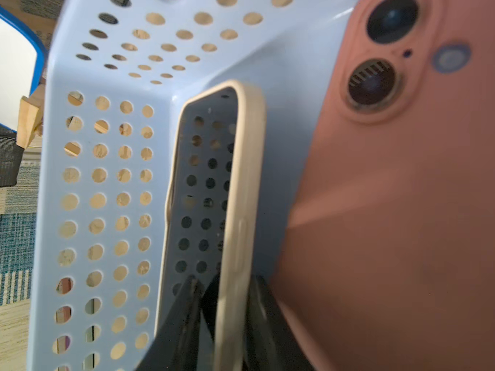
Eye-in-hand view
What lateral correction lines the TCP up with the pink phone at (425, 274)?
2.2 inches right.

